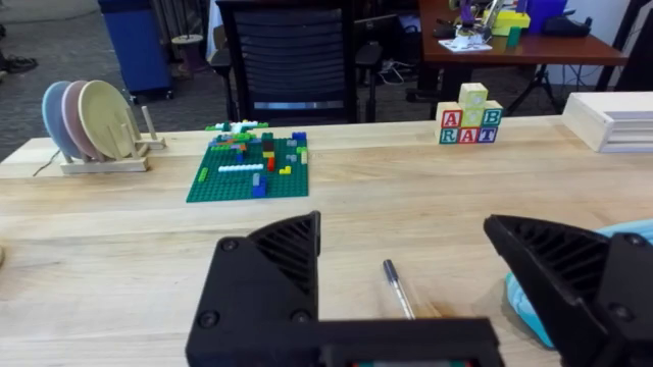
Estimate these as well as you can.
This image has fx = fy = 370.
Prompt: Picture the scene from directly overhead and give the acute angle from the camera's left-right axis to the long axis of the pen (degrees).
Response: 75 deg.

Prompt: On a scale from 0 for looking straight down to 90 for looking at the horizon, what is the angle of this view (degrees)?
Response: 55 deg.

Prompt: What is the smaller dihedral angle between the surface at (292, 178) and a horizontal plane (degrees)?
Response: 3 deg.

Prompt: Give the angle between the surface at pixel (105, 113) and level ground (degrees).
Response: 76 deg.

